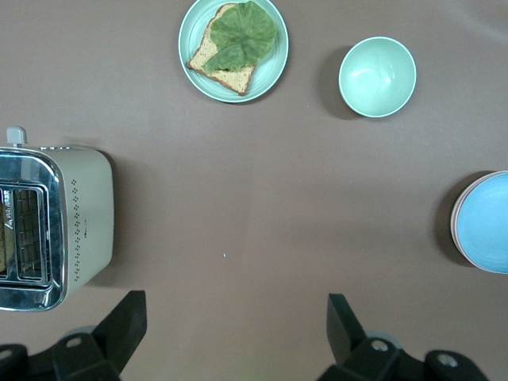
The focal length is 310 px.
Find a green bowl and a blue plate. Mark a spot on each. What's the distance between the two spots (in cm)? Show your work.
Green bowl: at (378, 67), depth: about 56.0 cm
Blue plate: at (480, 210), depth: about 59.3 cm
Difference across the image: about 33.9 cm
Depth difference = 59.3 - 56.0 = 3.3 cm
Straight-line distance = sqrt(difference across the image^2 + depth difference^2) = sqrt(33.9^2 + 3.3^2) = 34.1 cm
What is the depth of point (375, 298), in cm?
64.4
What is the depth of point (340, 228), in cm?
62.3
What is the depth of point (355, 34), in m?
0.566
